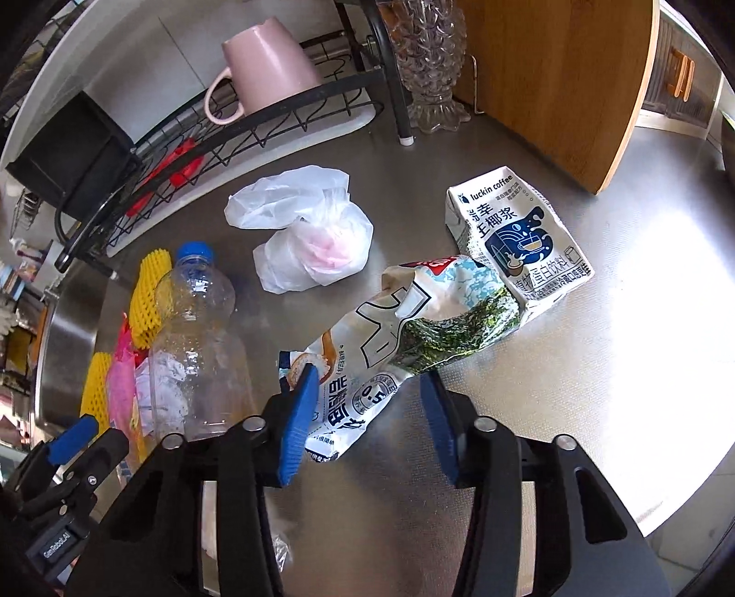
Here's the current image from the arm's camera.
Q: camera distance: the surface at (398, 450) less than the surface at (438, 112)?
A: Yes
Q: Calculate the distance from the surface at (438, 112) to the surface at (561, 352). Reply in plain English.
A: About 8 in.
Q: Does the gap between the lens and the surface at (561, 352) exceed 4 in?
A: Yes
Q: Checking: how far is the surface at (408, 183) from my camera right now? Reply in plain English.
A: It's roughly 8 in from the lens.
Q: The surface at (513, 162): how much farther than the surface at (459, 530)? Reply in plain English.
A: Roughly 3 in.
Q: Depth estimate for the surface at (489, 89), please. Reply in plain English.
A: 7 in or so.
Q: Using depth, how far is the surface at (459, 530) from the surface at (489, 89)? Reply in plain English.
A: Somewhere around 12 in.
